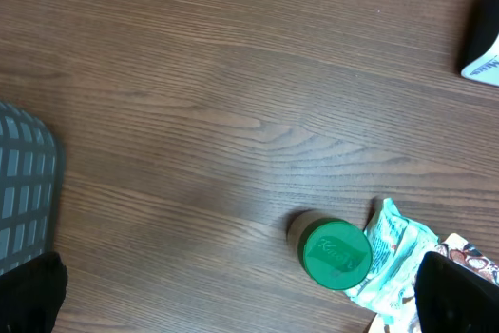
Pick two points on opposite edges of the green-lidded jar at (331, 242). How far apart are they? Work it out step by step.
Real span ≈ 6.3 cm
Endpoints: (314, 279), (343, 219)
Apparent span = sqrt((343 - 314)^2 + (279 - 219)^2) = 67 px
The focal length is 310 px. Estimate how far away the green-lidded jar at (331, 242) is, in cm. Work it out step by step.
Depth = focal length * real span / apparent span = 310 * 6.3 / 67 = 29.1 cm
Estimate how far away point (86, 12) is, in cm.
39.6
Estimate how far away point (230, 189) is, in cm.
38.1
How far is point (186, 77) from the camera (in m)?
0.388
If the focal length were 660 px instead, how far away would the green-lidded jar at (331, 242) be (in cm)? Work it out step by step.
Depth = focal length * real span / apparent span = 660 * 6.3 / 67 = 62.1 cm
